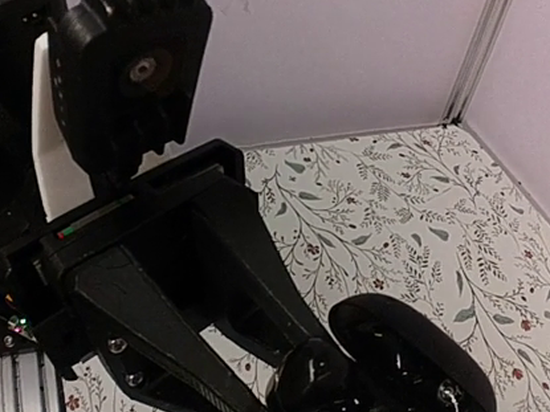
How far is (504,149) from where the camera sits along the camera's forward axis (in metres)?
0.727

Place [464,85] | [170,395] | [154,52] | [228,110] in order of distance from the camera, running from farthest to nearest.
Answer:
1. [464,85]
2. [228,110]
3. [170,395]
4. [154,52]

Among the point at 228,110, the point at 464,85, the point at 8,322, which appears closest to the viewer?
the point at 8,322

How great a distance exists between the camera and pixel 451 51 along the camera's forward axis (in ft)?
2.385

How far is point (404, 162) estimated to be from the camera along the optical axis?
68.9 cm

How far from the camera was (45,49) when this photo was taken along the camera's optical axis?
0.098 metres

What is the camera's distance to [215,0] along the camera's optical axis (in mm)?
546

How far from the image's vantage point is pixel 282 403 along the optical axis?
0.340ft

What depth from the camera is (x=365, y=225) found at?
23.03 inches

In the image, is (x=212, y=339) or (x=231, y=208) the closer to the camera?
(x=231, y=208)

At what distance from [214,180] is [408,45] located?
0.642 meters

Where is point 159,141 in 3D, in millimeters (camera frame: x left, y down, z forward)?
(32, -18, 121)

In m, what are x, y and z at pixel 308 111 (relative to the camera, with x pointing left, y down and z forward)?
(-0.054, -0.154, 0.728)

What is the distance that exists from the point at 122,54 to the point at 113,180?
0.061 meters

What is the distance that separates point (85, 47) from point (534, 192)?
75.7cm

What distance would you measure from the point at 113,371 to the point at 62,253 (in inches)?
1.91

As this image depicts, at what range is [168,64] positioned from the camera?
0.332 ft

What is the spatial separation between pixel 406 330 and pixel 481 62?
773mm

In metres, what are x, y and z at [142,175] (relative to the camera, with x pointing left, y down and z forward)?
(0.048, -0.011, 0.158)

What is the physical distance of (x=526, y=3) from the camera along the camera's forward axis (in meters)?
0.606

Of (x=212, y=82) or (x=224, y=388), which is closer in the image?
(x=224, y=388)

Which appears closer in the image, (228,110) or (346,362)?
(346,362)

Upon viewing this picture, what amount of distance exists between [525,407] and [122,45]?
52.1cm
